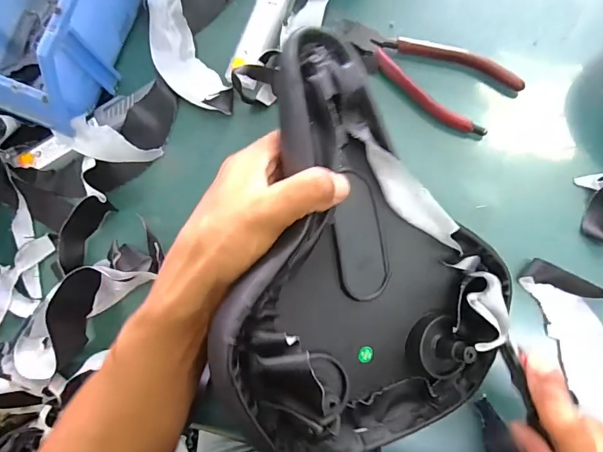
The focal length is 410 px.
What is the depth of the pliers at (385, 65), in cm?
32.9
